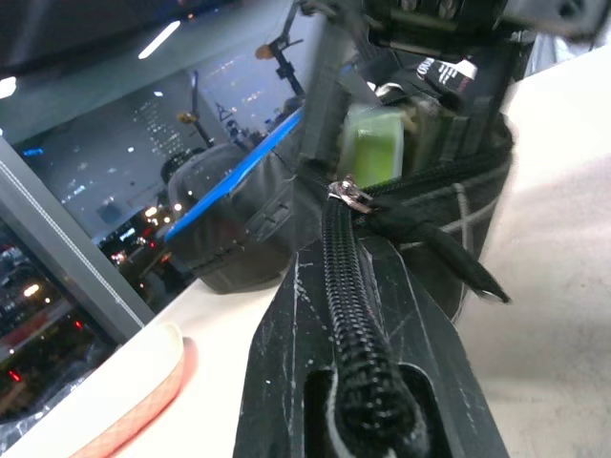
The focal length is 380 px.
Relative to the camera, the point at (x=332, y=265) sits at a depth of 6.9 centimetres.
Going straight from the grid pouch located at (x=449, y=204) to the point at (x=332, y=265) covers 5.1 centimetres.
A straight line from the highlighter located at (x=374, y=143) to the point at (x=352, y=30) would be 3.5 centimetres long.
